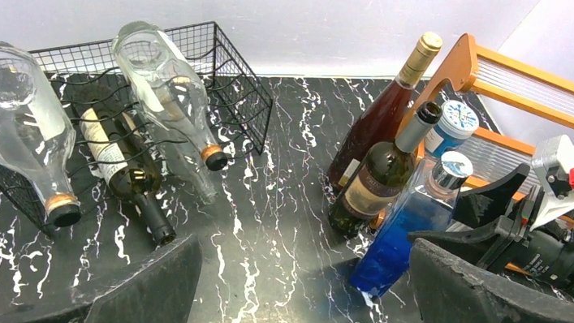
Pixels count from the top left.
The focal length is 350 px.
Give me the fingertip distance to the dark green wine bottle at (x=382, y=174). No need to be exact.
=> 35 centimeters.
